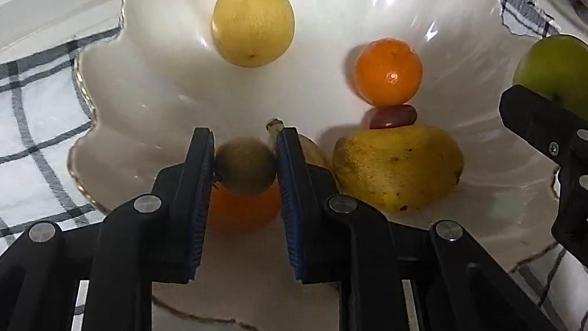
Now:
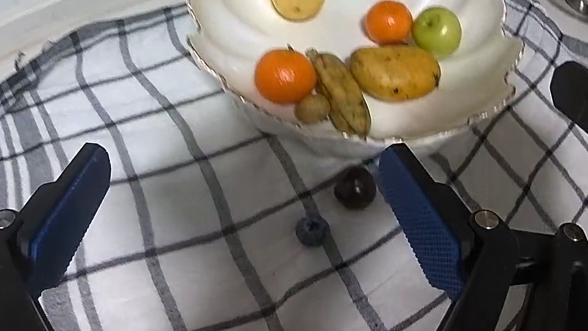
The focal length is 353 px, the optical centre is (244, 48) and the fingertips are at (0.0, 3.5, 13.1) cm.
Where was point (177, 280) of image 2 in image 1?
out of view
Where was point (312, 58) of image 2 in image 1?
[274, 143]
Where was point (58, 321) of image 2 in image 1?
out of view
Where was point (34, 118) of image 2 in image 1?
out of view
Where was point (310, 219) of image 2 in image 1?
out of view
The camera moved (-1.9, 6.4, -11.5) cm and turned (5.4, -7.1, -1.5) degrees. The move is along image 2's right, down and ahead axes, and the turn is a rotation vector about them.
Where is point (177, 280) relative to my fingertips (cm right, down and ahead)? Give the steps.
In image 1: out of view, so can't triangulate
Estimated depth ≈ 18.5 cm
Right of the camera ≈ -4.2 cm
Down from the camera ≈ 14.7 cm
From the fingertips = (right, down, depth) − fingertips = (-4.2, 14.7, 18.5) − (0.0, 3.5, 13.1) = (-4.2, 11.2, 5.4) cm
Is that point where the fingertips would close? no
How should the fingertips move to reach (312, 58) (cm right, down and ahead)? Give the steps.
In image 1: (274, 143)
Lens distortion: small
Without the rotation = (274, 143) rotated by (-5.4, 7.1, 1.5) degrees = (317, 183)
Parallax in y = 183 − 58 = 125 px
Pixels from centre = 183 − 48 = 135 px
Depth = (focal length × move down − pixels from centre × move ahead) ÷ parallax = (353 × 6.4 − 135 × (-11.5)) ÷ 125 = (2259.2 − (-1552.5)) ÷ 125 = 3811.7 ÷ 125 = 30.5 cm
Right of the camera = (x − centre x) × depth ÷ focal length = (312 − 244) × 30.5 ÷ 353 = 5.9 cm
Down from the camera = (y − centre y) × depth ÷ focal length = (58 − 48) × 30.5 ÷ 353 = 0.9 cm
From the fingertips = (right, down, depth) − fingertips = (5.9, 0.9, 30.5) − (0.0, 3.5, 13.1) = (5.9, -2.6, 17.4) cm
Is that point where the fingertips would close? no
